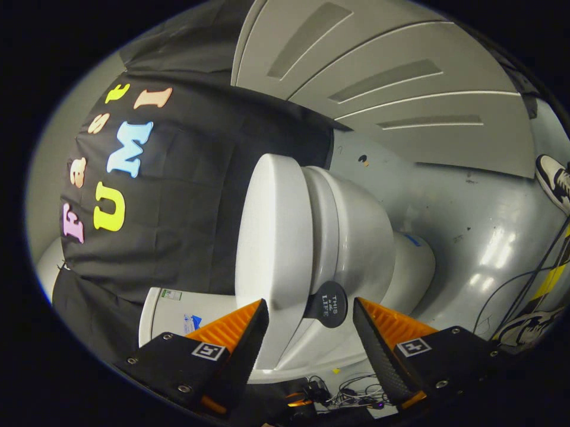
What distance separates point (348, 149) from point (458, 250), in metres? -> Straight line: 0.613 metres.
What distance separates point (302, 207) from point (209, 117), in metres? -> Straight line: 0.999 metres.
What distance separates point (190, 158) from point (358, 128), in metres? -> Straight line: 0.847 metres.
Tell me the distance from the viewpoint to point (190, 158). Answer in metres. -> Looks like 0.891 metres.
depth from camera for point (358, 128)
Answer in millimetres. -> 351 millimetres from the camera.
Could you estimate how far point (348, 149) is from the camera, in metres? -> The depth is 0.741 metres.
